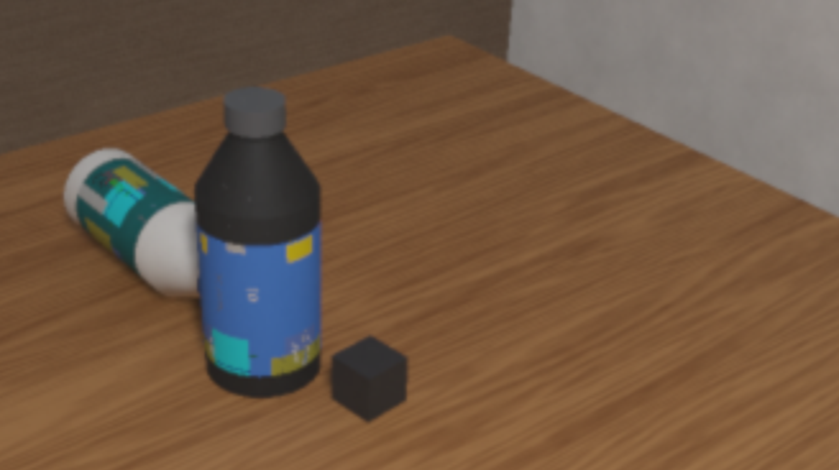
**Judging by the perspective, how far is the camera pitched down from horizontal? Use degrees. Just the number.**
30

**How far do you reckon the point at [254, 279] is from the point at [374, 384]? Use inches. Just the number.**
3

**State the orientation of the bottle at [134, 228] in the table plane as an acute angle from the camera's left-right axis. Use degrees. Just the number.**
50

